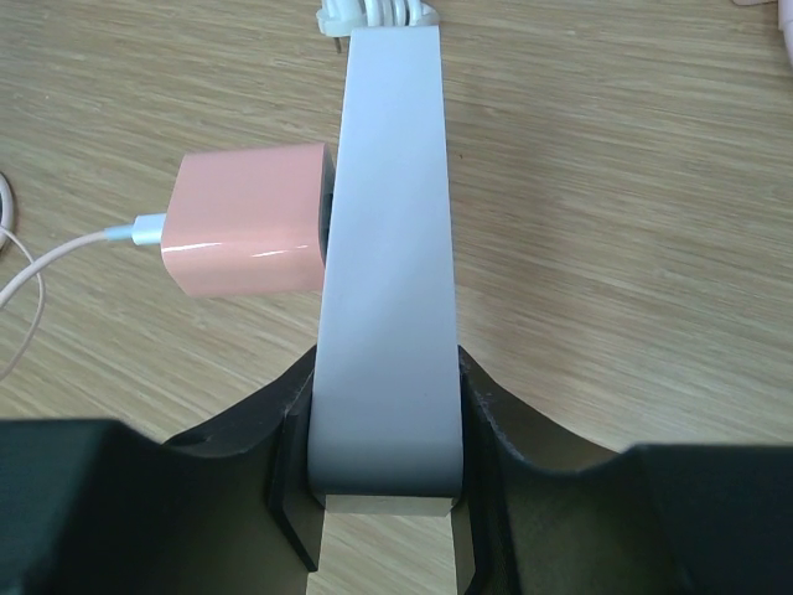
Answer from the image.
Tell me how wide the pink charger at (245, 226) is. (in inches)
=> 1.7
